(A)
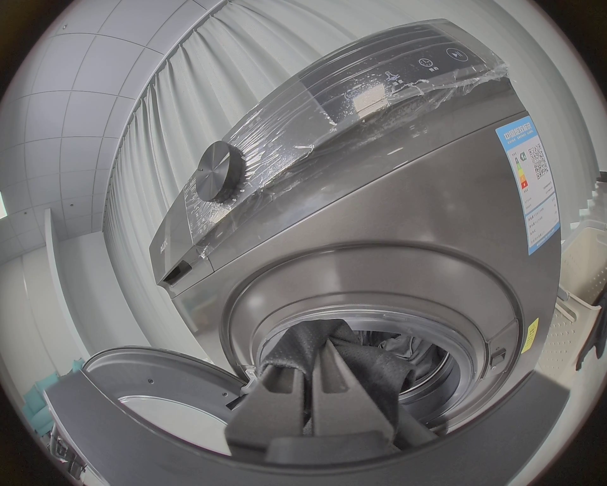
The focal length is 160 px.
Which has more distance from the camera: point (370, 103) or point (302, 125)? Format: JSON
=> {"value": "point (302, 125)"}
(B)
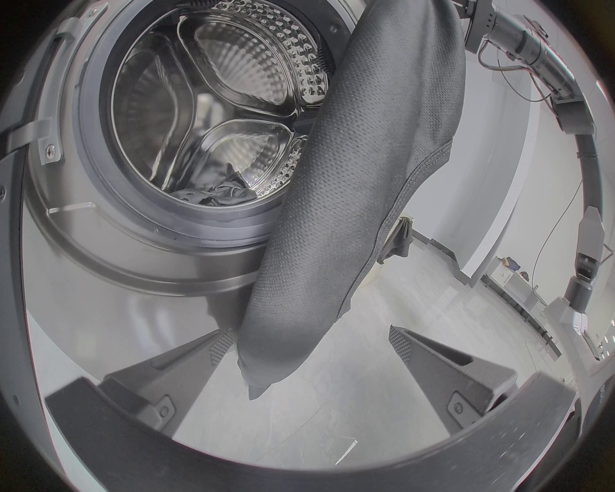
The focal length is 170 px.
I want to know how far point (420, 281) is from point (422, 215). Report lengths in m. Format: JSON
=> {"value_m": 1.460}
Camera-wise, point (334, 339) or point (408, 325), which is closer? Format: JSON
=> {"value": "point (334, 339)"}
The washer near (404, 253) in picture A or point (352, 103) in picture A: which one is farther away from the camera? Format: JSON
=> {"value": "washer near (404, 253) in picture A"}
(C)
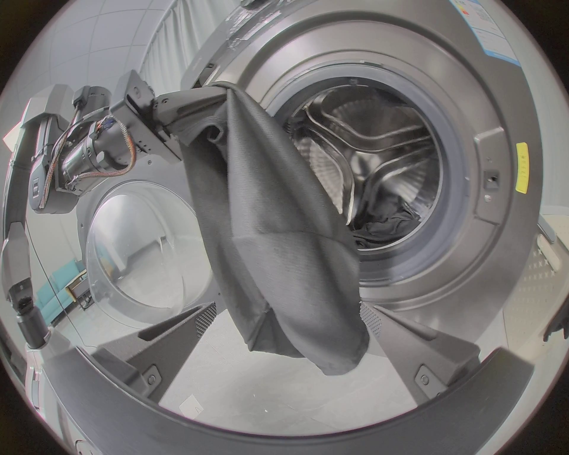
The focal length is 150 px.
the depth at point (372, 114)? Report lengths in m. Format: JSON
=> {"value_m": 0.325}
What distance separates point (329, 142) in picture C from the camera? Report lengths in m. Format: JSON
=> {"value_m": 0.418}
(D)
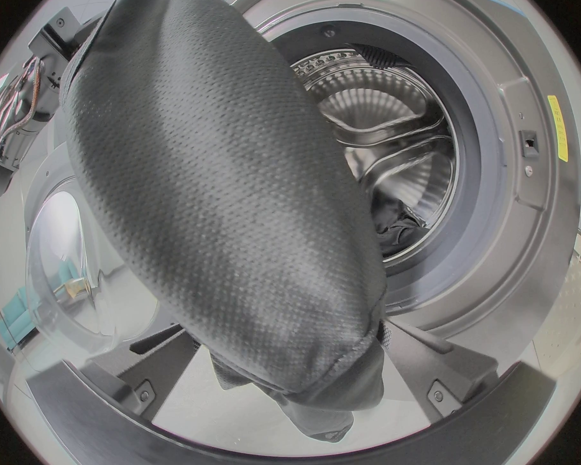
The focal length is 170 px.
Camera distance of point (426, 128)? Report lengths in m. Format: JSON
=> {"value_m": 0.265}
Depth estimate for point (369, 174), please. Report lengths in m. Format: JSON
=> {"value_m": 0.351}
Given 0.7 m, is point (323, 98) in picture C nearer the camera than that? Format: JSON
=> {"value": true}
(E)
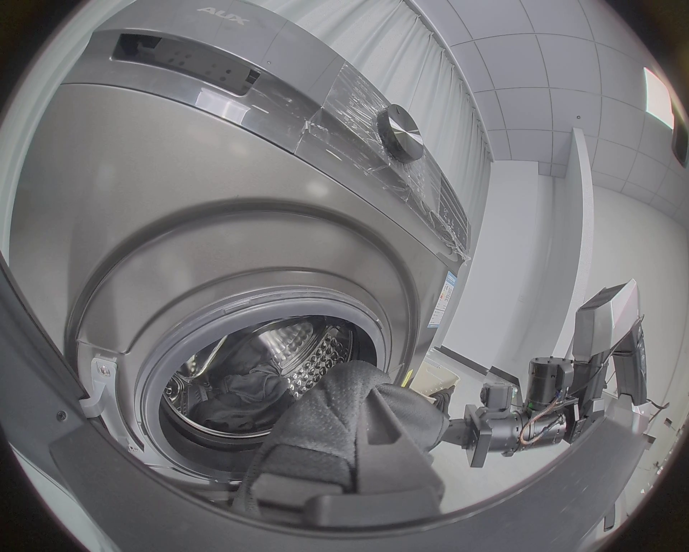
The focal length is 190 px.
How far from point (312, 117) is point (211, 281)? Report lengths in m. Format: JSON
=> {"value_m": 0.132}
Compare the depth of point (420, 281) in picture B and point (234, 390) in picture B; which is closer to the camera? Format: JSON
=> {"value": "point (234, 390) in picture B"}
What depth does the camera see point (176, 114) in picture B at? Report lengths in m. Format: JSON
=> {"value_m": 0.226}
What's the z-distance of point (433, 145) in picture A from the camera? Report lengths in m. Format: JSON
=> {"value_m": 0.083}
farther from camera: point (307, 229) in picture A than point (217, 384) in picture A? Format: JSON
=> {"value": false}
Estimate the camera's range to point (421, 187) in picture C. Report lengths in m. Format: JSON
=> {"value_m": 0.343}
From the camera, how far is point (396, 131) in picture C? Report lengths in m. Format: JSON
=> {"value_m": 0.307}
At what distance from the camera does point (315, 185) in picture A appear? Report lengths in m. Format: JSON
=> {"value_m": 0.118}
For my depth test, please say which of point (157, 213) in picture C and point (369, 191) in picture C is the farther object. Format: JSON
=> {"value": "point (369, 191) in picture C"}
